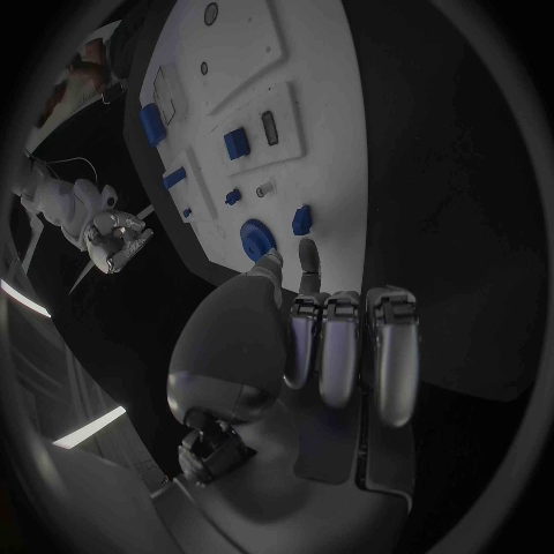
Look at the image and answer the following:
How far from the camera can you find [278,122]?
102mm

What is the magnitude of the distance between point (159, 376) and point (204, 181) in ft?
4.009

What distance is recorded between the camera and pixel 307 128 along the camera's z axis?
0.332 ft

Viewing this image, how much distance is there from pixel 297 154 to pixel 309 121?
2.4 centimetres

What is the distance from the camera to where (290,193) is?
14.8cm

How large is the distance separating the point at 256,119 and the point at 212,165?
0.334 ft

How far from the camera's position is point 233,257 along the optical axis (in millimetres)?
297

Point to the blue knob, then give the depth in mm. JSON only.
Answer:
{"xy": [257, 239], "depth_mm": 196}

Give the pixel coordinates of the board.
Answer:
(249, 68)

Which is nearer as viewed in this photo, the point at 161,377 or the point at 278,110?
the point at 278,110

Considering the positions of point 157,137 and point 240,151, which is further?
point 157,137

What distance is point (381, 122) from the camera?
0.073 m

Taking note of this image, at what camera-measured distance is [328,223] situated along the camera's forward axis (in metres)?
0.144

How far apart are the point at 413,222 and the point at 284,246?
144 mm

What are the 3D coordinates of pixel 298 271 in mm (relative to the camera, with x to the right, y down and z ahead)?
(27, -7, 211)

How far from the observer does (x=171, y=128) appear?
0.580ft

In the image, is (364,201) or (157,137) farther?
(157,137)

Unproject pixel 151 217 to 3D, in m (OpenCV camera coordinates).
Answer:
(-1.048, -0.399, 0.996)

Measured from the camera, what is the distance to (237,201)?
0.646 feet
